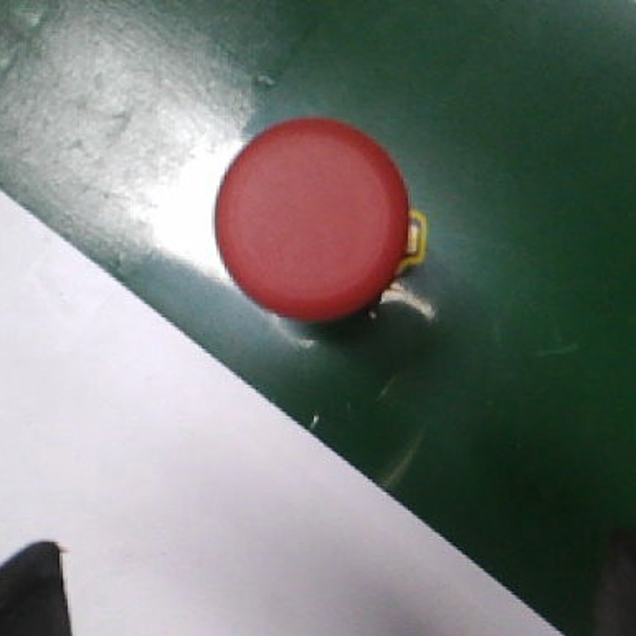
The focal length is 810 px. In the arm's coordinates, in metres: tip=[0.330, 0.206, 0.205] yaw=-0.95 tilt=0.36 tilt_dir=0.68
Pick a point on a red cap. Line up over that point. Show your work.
Red cap: pixel (313, 205)
Going straight down, the gripper lands at: (359, 465)
Error right in the image ≈ -0.007 m
Error up in the image ≈ 0.065 m
Image right, in the arm's axes = (cos(yaw), sin(yaw)) = (cos(-0.95), sin(-0.95)) = (0.582, -0.813)
Image up, in the arm's axes = (-sin(yaw), cos(yaw)) = (0.813, 0.582)
Move = error right × image right + error up × image up = -0.007 × (0.582, -0.813) + 0.065 × (0.813, 0.582) = (0.049, 0.044) m
Goal = tip + move = (0.330, 0.206) + (0.049, 0.044) = (0.379, 0.250) m
Length of the move = √(0.049² + 0.044²) = 0.066 m
Already lined up (within 0.02 m)? 0.066 ≥ 0.02, so no
